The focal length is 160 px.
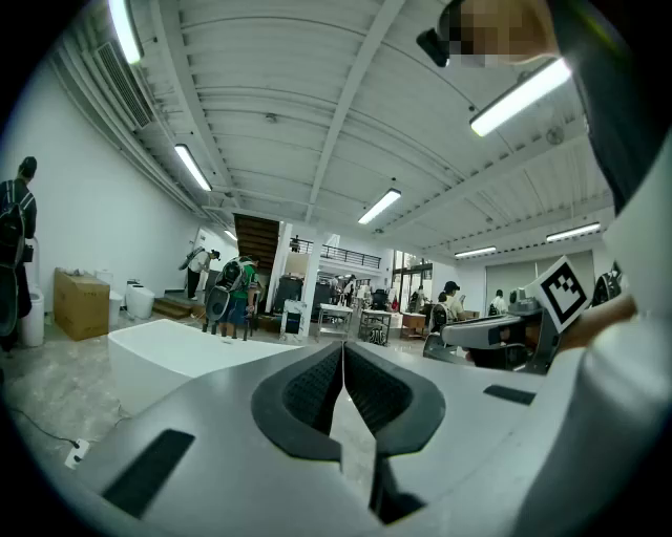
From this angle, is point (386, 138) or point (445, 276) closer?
point (386, 138)

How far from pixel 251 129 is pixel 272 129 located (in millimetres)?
296

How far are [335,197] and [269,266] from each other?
10.741 ft

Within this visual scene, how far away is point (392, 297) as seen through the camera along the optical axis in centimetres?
601.4

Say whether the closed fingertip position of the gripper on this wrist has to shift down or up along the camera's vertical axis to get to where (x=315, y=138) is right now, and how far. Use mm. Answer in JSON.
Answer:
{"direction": "up", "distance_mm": 1643}

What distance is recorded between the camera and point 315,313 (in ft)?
13.027

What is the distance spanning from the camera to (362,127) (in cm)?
139.5

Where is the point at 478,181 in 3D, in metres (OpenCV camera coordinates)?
(1.861, -1.152, 1.574)

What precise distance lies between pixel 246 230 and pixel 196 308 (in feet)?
8.210

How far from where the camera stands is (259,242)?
4.530m

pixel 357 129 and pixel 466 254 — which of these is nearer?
pixel 357 129

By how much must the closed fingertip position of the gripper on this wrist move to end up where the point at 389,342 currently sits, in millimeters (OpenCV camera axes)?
(1295, 1933, 3756)

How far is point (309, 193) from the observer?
293.6 centimetres

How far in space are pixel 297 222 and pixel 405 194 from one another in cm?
256.2

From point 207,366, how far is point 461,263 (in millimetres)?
7311

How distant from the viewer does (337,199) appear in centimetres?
302.8

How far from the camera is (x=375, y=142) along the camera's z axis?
1568 mm

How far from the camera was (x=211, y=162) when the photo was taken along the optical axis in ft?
5.840

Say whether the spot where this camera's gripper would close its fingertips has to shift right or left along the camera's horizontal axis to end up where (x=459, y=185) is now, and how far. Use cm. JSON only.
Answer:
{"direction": "right", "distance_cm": 176.6}

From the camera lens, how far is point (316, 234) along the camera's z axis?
12.866ft

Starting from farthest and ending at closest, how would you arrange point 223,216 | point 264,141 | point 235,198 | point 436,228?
point 223,216 > point 436,228 > point 235,198 > point 264,141

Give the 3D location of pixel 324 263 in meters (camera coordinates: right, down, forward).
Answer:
(-0.552, -0.138, 5.972)

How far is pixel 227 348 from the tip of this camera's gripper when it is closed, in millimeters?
1407

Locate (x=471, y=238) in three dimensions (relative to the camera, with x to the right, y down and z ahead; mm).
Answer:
(3452, -754, 3414)

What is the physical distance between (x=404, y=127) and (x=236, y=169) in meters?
2.706

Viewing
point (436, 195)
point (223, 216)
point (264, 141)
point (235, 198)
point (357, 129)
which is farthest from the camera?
point (223, 216)
